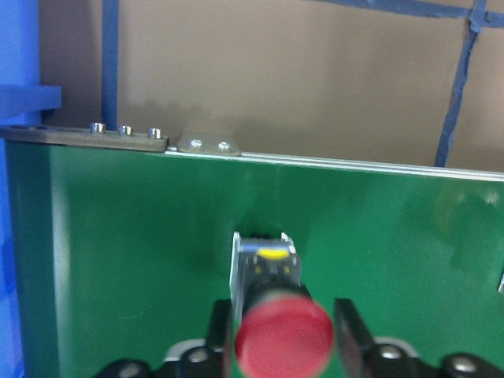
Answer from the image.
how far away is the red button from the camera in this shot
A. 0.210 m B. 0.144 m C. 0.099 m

B

